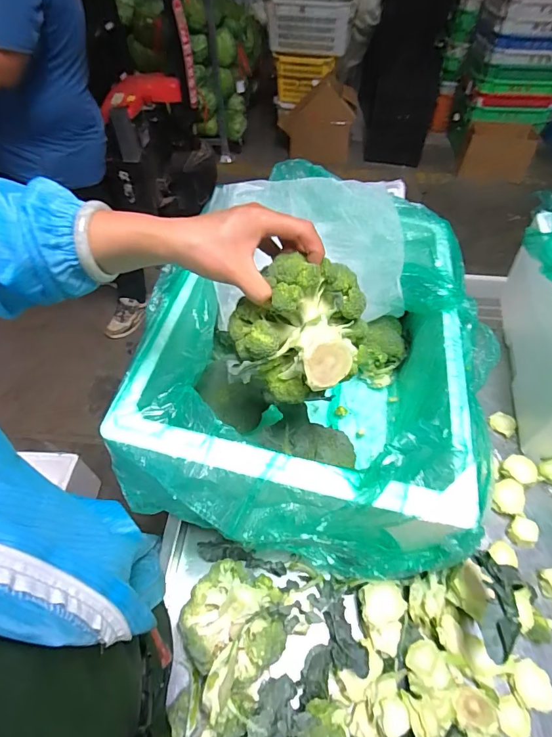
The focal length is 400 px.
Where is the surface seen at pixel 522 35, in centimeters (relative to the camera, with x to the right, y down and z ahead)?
(130.4, -176.8, 200.6)

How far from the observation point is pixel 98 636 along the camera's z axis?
24.3 centimetres

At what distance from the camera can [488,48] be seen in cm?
209.7

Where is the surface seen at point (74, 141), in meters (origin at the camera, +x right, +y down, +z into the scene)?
(-0.632, -0.717, 1.239)

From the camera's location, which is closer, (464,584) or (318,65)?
(464,584)

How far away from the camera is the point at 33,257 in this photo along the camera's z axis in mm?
333

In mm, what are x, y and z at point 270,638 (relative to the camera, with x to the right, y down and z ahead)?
(-6, 321, 493)

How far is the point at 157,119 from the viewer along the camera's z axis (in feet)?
6.03

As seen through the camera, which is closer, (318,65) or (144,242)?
(144,242)

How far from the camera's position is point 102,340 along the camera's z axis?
178.2cm

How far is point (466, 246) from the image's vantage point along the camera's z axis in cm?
224.5

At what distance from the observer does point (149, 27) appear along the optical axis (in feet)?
6.41

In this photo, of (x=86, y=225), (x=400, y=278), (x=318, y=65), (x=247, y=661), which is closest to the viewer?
(x=86, y=225)

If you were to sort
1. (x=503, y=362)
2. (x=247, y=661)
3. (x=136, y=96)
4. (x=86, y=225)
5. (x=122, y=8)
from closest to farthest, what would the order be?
1. (x=86, y=225)
2. (x=247, y=661)
3. (x=503, y=362)
4. (x=136, y=96)
5. (x=122, y=8)

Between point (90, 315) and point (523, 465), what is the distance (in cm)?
194.6

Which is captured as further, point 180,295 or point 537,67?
point 537,67

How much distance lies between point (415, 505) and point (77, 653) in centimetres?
32.3

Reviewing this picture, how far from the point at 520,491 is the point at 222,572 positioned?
18.63 inches

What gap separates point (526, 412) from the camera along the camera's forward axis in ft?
2.39

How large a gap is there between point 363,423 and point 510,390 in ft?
1.06

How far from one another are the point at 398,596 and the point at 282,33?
278.4 centimetres

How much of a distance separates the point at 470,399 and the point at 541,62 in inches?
99.10

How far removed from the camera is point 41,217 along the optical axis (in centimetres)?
32.4
